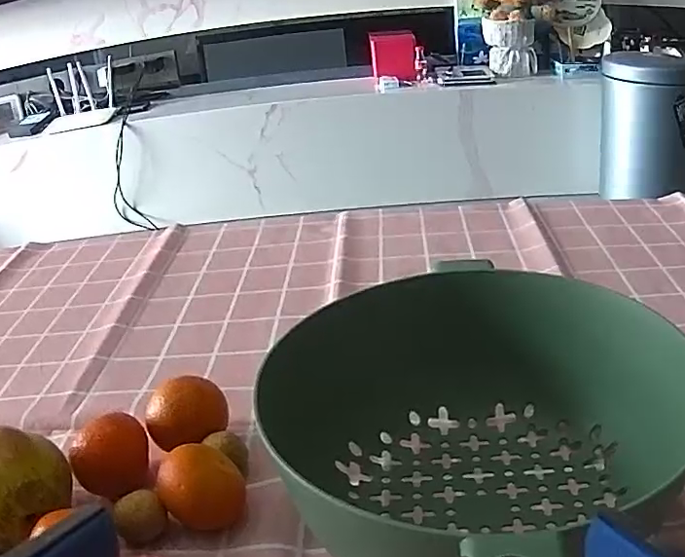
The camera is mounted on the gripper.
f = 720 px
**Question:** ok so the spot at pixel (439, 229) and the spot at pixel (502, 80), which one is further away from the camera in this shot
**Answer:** spot at pixel (502, 80)

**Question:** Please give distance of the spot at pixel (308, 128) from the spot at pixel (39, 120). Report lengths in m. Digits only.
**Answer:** 0.79

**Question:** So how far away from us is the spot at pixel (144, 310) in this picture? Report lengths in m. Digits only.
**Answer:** 0.57

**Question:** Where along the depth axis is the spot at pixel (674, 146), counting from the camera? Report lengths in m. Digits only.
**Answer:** 1.55

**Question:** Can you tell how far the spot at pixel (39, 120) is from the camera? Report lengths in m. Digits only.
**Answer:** 1.92

